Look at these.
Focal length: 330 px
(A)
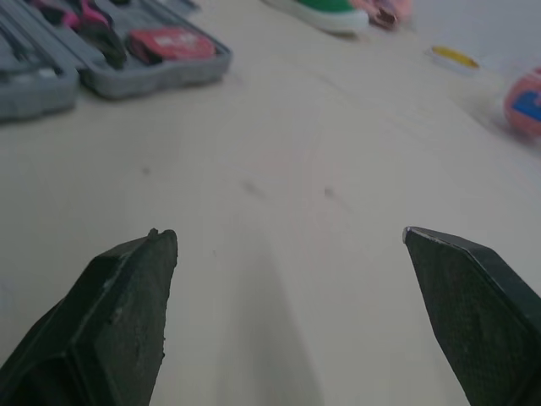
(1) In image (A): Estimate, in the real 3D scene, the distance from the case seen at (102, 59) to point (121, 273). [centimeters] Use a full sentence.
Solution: The Euclidean distance from the case seen at (102, 59) to point (121, 273) measures 21.9 cm.
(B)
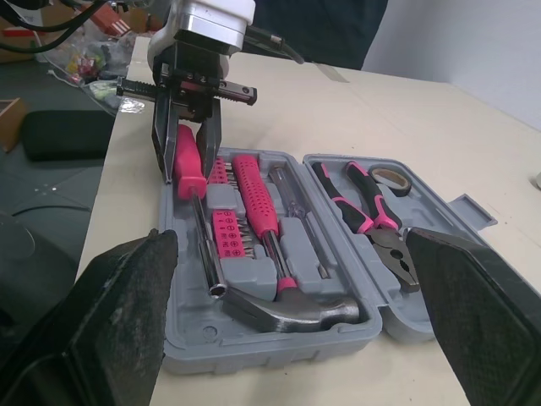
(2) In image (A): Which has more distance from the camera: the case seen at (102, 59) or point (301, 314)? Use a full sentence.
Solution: Comparing the case seen at (102, 59) and point (301, 314), the more distant object is the case seen at (102, 59).
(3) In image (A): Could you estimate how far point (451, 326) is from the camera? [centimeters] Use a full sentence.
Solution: The camera sees point (451, 326) at a depth of 7.7 cm.
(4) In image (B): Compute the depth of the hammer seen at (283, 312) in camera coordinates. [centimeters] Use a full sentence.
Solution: The distance from the camera to the hammer seen at (283, 312) is 17.5 cm.
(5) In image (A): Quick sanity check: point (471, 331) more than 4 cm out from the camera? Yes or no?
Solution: yes
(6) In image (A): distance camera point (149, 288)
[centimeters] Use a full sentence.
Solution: The image puts point (149, 288) at a depth of 7.5 cm.
